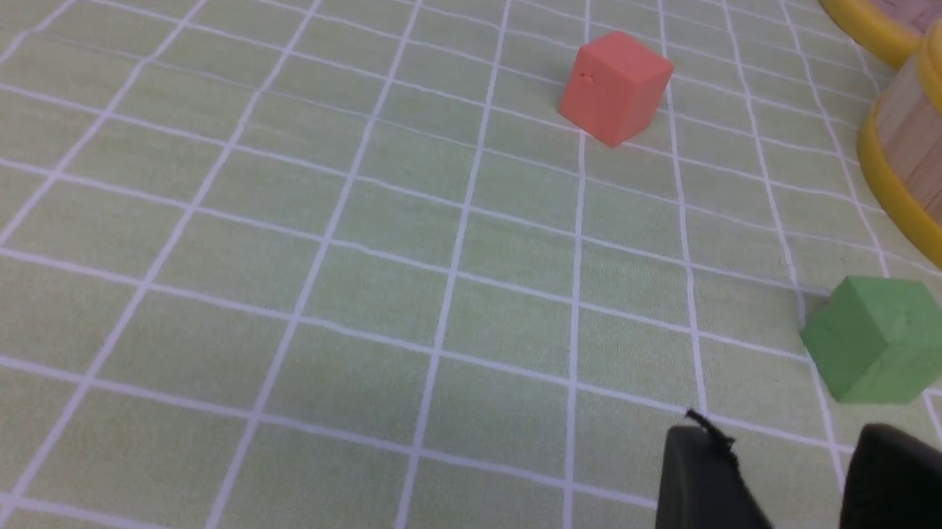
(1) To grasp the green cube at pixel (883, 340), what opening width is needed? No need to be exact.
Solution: Approx. 5 cm.
